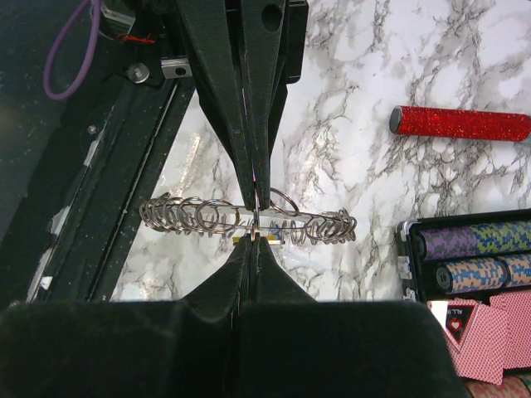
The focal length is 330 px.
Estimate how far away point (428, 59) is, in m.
0.493
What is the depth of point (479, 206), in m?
0.460
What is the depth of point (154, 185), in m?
0.436
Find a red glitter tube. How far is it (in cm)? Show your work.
Pixel: (408, 120)
Opposite edges: (459, 138), (461, 110)
Size in the image = sqrt((461 - 459)**2 + (138 - 110)**2) = 28 px
True size ~ 3.7 cm
Distance from the camera = focal length * true size / size in the image = 330 * 3.7 / 28 = 43.6 cm
